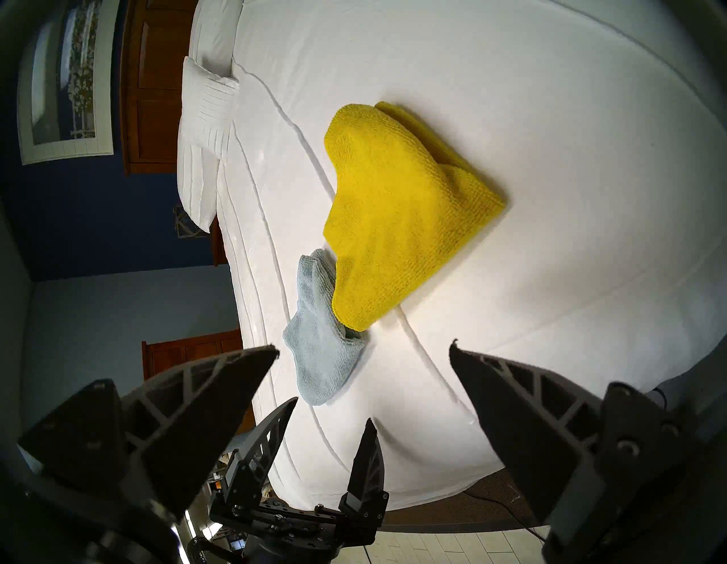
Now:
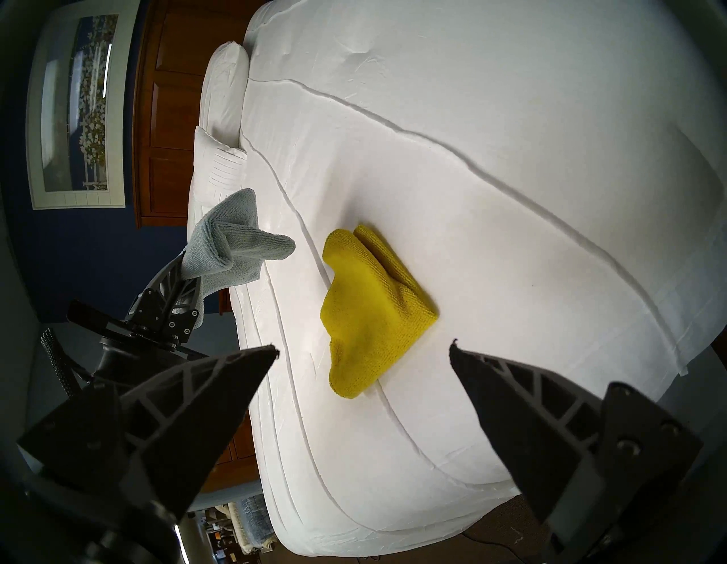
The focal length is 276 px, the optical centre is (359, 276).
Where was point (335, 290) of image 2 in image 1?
[344, 194]
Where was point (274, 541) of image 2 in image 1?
[271, 491]
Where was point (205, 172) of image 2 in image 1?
[195, 107]
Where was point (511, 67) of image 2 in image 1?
out of view
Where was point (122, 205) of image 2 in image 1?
[110, 152]
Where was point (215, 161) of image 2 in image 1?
[205, 93]
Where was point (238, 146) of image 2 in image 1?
[229, 75]
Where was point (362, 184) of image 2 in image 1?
[383, 57]
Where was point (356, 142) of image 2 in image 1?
[375, 14]
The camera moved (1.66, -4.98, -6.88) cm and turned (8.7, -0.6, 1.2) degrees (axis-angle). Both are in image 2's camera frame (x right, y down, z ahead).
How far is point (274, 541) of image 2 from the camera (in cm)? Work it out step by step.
Match in image 1: (271, 491)
Lens distortion: too large to triangulate
Estimated depth ~ 269.7 cm
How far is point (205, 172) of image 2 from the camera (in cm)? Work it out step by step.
Match in image 1: (195, 107)
Lens distortion: too large to triangulate
Estimated depth ~ 113.2 cm
